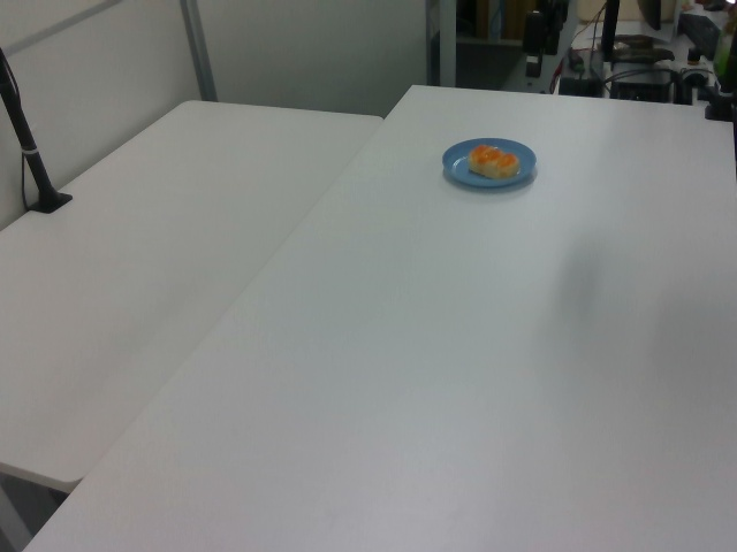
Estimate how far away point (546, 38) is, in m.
1.04
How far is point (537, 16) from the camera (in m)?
1.00
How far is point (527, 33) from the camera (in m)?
1.02
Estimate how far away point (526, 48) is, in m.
1.03
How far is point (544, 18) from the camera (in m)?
1.00
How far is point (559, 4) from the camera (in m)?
1.05
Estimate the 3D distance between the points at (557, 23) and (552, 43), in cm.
3.9
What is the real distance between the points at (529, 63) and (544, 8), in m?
0.08
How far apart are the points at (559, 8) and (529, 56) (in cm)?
8.6
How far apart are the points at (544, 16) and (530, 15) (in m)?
0.02
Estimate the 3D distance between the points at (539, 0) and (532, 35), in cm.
5.1
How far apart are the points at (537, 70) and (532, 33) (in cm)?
6.6
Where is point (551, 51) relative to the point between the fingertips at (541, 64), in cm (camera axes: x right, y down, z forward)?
2.1, -3.0, 2.5
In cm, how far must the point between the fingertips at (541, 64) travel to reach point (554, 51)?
4.5
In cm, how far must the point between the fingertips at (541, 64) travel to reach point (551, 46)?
4.6
